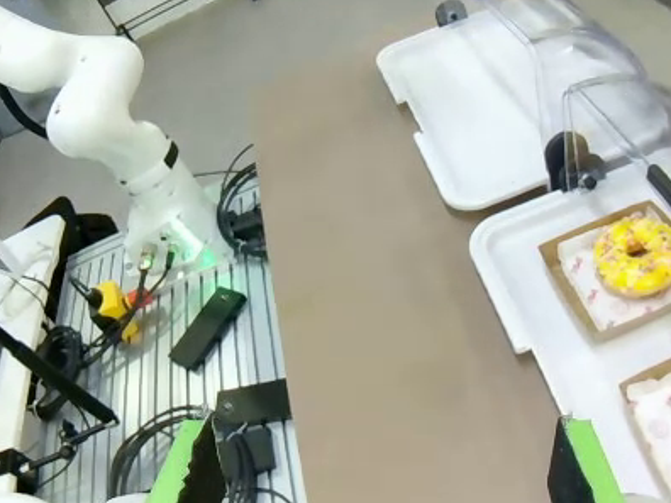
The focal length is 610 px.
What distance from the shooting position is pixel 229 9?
4073 millimetres

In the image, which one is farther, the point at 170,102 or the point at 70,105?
the point at 170,102

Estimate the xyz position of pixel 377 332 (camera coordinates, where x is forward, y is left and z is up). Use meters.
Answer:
(0.671, -0.046, -0.090)

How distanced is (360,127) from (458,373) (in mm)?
469

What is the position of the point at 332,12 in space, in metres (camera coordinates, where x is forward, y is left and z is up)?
(3.383, 0.022, 1.386)

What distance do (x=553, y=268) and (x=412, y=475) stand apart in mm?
256

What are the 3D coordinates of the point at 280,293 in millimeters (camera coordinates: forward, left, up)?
(764, 69, -53)

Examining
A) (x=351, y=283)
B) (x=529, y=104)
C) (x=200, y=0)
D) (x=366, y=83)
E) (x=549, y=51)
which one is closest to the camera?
(x=549, y=51)

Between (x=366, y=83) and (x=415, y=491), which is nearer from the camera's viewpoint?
(x=415, y=491)

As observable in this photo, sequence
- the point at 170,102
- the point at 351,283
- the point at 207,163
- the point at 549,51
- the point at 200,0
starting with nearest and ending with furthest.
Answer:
the point at 549,51 < the point at 351,283 < the point at 207,163 < the point at 170,102 < the point at 200,0

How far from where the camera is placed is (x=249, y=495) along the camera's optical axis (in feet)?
2.435

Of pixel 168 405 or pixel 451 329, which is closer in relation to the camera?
pixel 451 329

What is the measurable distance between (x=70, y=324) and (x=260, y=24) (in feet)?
9.847

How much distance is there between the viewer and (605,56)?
22.58 inches

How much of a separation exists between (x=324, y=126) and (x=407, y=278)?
0.373m

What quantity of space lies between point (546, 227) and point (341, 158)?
0.354 m

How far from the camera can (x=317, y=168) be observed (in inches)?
35.78

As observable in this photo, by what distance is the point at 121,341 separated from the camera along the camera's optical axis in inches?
39.94

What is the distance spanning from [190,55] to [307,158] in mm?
3156

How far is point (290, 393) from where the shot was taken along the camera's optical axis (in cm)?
65.8

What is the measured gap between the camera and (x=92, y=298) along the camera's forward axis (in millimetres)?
1003

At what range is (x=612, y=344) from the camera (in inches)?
21.30

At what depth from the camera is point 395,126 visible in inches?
35.77
